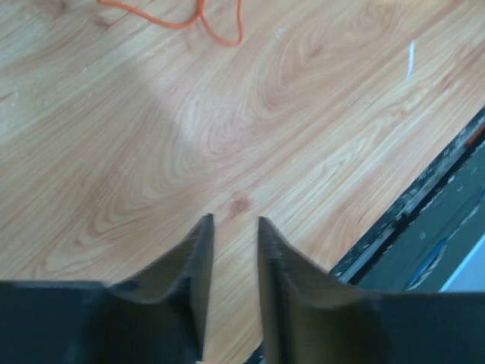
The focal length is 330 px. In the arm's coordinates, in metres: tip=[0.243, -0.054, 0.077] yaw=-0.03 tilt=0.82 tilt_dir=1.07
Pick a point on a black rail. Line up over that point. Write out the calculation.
Black rail: at (472, 174)
Going straight down, the gripper lands at: (184, 192)
Gap right in the image ≈ 0.352 m
Gap up in the image ≈ -0.008 m (measured parallel to the ground, though from here the point appears above the landing spot)
Image right, in the arm's axes = (cos(yaw), sin(yaw)) = (cos(-0.03), sin(-0.03)) = (1.000, -0.030)
Image up, in the arm's axes = (-sin(yaw), cos(yaw)) = (0.030, 1.000)
Move = gap right × image right + gap up × image up = 0.352 × (1.000, -0.030) + (-0.008) × (0.030, 1.000) = (0.352, -0.019) m
Goal = tip + move = (0.243, -0.054) + (0.352, -0.019) = (0.595, -0.073) m
Length of the move = √(0.352² + (-0.019)²) = 0.353 m
Lined up before moving (within 0.02 m)? 0.353 ≥ 0.02, so no
